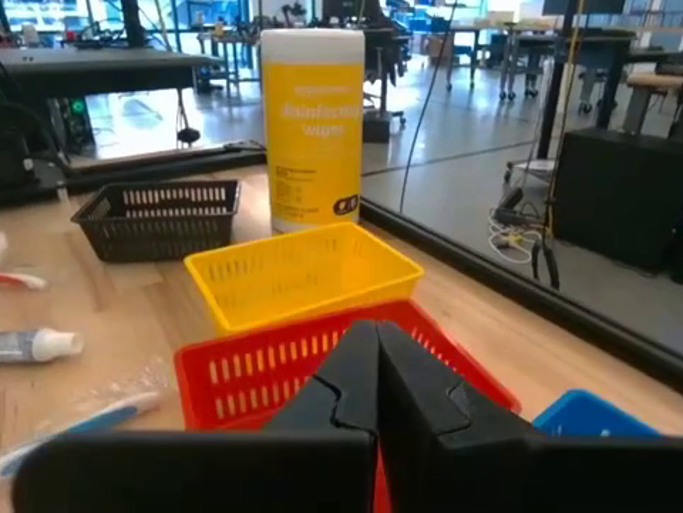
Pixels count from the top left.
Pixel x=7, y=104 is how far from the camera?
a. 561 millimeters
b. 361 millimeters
a. 561 millimeters

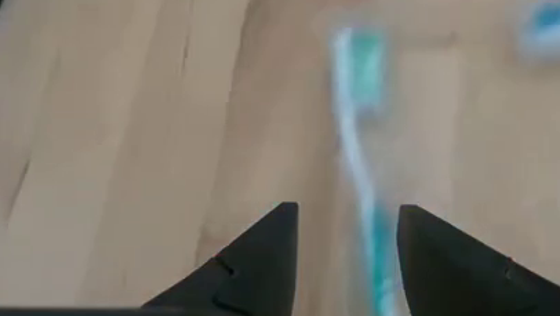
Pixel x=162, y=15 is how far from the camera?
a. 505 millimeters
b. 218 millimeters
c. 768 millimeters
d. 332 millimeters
b. 218 millimeters

